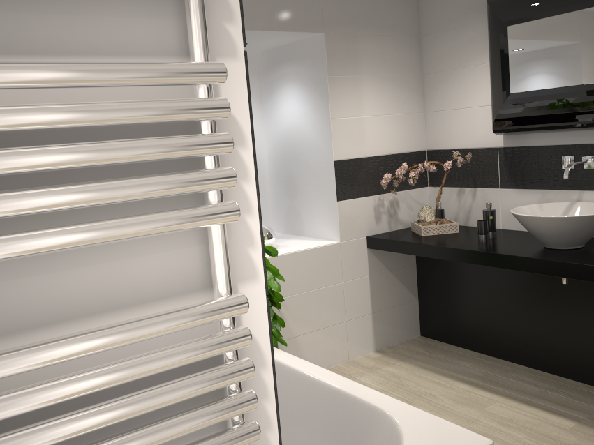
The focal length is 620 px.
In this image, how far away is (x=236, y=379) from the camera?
0.63 metres

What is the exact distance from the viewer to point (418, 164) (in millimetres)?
4294

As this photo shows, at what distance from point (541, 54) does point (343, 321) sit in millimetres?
2115

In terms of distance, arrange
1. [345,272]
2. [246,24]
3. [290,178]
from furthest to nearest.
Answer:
[290,178] → [345,272] → [246,24]

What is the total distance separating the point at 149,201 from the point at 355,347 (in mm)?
3903

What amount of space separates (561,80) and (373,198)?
1.47 m

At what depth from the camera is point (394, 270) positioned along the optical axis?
14.9ft

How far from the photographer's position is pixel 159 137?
577 millimetres

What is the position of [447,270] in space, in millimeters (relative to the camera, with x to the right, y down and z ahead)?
(1076, 341, 4420)

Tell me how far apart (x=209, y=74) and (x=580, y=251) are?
3.20 m

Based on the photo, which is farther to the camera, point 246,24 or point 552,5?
point 246,24

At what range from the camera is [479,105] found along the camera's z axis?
13.8 feet

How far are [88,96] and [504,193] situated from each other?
391cm

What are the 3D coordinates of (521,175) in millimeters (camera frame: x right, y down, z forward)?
(1464, -307, 4020)

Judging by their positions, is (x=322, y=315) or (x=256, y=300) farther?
(x=322, y=315)

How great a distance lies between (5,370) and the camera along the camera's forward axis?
19.9 inches

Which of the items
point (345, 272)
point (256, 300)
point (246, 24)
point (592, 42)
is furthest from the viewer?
point (345, 272)

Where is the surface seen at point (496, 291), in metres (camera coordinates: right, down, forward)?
(1.32, 0.46, 4.10)

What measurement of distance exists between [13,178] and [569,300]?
3.67m

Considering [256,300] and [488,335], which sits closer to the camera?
[256,300]

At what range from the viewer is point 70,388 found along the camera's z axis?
538 mm

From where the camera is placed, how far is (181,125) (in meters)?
0.64

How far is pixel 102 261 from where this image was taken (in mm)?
598
